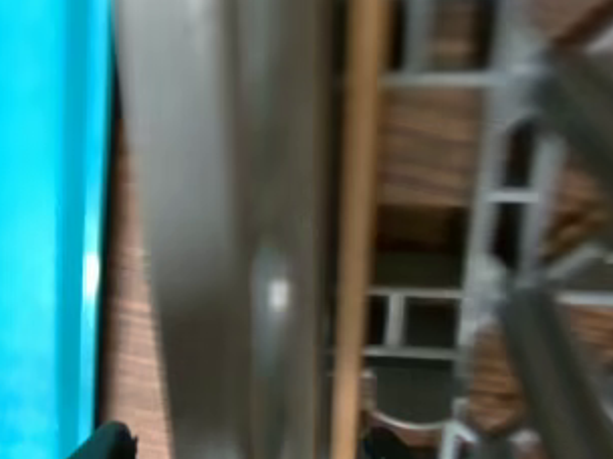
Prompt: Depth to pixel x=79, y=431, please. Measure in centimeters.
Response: 21.5

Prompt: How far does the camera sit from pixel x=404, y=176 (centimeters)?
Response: 16.5

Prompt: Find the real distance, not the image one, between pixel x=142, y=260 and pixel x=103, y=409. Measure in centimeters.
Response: 6.3

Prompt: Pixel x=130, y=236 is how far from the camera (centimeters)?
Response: 18.1

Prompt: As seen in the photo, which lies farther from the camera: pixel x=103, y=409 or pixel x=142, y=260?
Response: pixel x=103, y=409

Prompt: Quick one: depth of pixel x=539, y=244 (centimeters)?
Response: 16.3

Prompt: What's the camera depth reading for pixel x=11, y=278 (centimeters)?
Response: 19.0

